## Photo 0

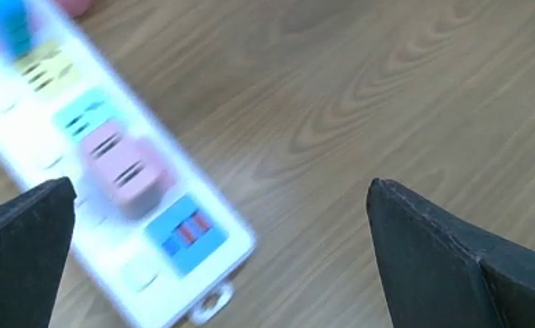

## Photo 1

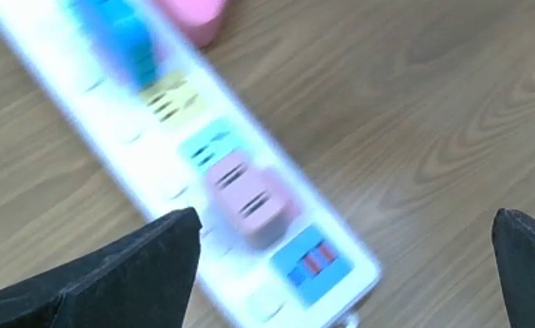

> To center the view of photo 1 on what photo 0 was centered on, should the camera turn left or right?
right
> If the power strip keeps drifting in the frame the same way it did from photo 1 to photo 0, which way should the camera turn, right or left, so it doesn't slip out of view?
left
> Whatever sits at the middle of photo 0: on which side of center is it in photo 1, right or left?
right
